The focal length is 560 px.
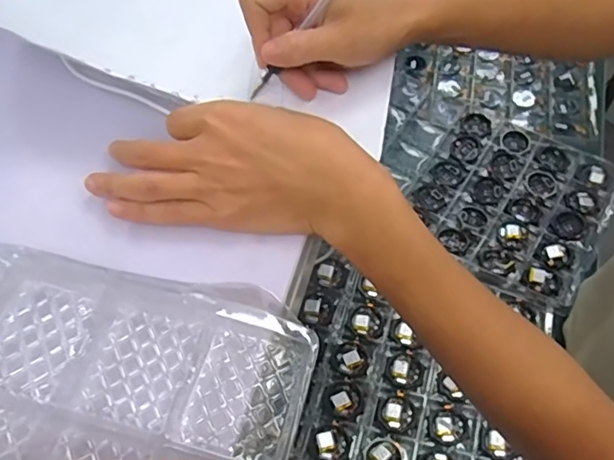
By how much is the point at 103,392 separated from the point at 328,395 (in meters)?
0.47

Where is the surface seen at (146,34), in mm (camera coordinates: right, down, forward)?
(-121, -148, 457)

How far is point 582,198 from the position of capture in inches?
34.40

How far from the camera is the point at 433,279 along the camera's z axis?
312 millimetres

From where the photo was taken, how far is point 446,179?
0.91 m

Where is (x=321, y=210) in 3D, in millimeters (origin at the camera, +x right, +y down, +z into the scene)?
(10, -10, 326)

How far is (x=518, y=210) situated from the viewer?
0.87 m

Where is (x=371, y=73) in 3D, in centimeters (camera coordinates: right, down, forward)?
(5.1, -11.5, 42.2)

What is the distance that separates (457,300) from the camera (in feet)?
1.02

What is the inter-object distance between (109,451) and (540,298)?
645 millimetres

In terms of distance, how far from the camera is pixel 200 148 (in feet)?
1.08

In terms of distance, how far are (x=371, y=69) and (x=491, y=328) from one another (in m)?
0.22

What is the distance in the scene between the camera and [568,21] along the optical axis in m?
0.45

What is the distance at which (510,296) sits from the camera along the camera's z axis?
2.541 feet

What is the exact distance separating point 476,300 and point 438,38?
213mm

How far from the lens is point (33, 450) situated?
0.28 metres

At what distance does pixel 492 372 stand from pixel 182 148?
8.70 inches
